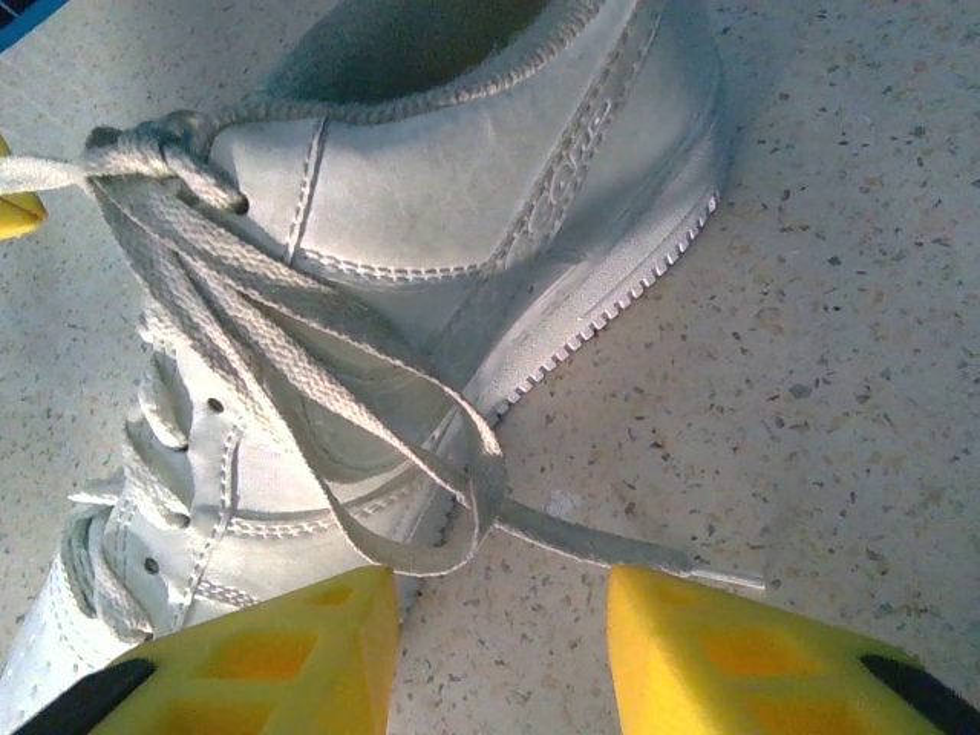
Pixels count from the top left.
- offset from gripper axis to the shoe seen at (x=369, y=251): left 23 millimetres; up 45 millimetres
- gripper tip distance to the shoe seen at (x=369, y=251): 61 millimetres
